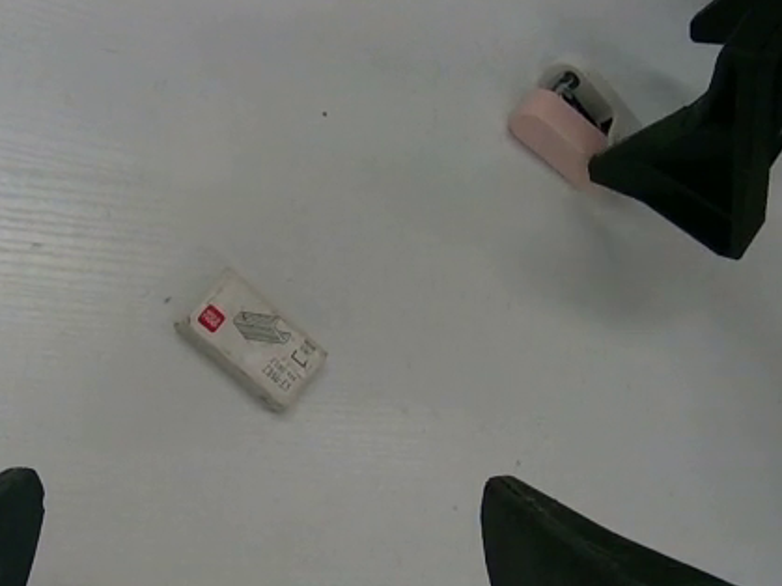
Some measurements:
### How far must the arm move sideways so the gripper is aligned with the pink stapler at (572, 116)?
Right by 0.138 m.

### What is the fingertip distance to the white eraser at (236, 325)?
About 0.145 m.

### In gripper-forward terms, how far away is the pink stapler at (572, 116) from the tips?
About 0.236 m.

